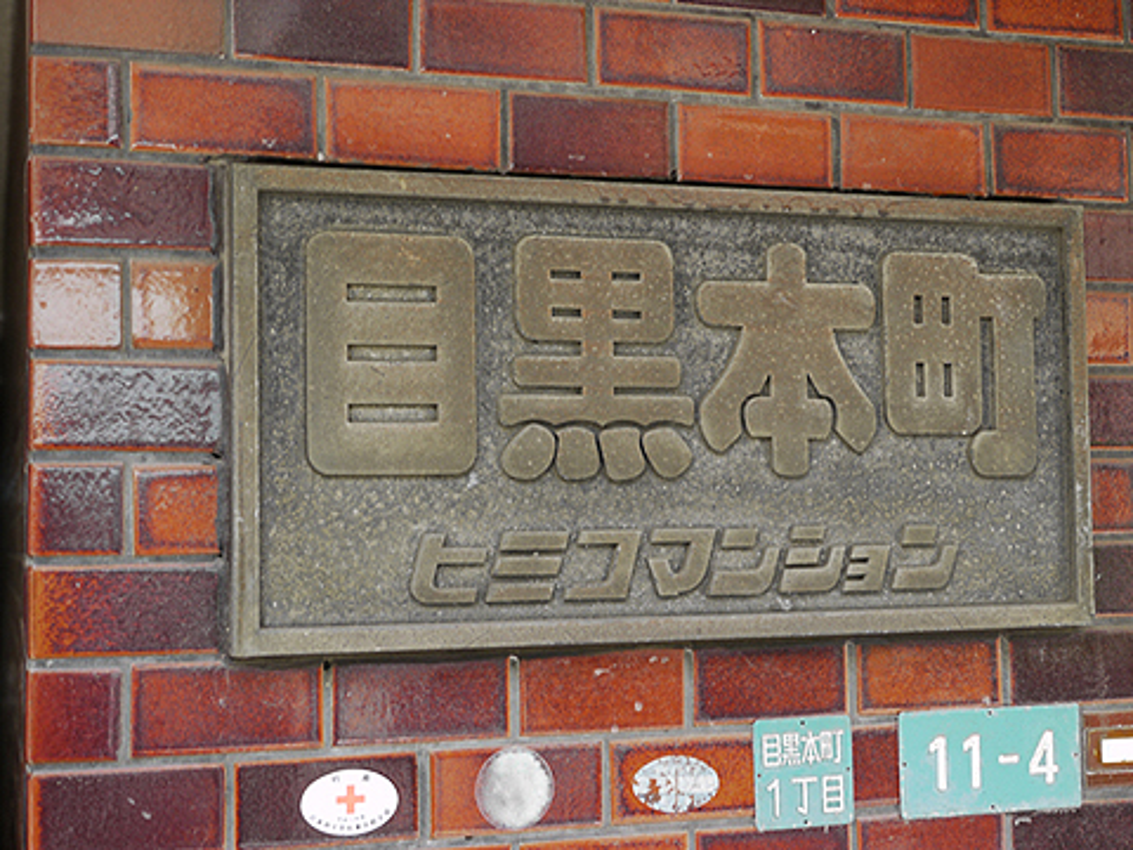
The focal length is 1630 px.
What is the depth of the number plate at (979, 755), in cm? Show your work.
Edges: (899, 766), (1082, 757)
True size ≈ 10.6 cm
Size in pixels = sqrt((1082 - 899)^2 + (766 - 757)^2) = 183 px
Distance = focal length * true size / size in pixels = 1630 * 10.6 / 183 = 94.4 cm
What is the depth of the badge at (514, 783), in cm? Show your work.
Edges: (514, 747), (514, 830)
True size ≈ 4.4 cm
Size in pixels = 830 - 747 = 83 px
Distance = focal length * true size / size in pixels = 1630 * 4.4 / 83 = 86.4 cm
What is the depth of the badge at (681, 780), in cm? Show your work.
Edges: (631, 784), (719, 784)
True size ≈ 4.8 cm
Size in pixels = 719 - 631 = 88 px
Distance = focal length * true size / size in pixels = 1630 * 4.8 / 88 = 88.9 cm
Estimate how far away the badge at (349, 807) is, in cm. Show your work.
Edges: (299, 803), (399, 803)
True size ≈ 5.1 cm
Size in pixels = 399 - 299 = 100 px
Distance = focal length * true size / size in pixels = 1630 * 5.1 / 100 = 83.1 cm
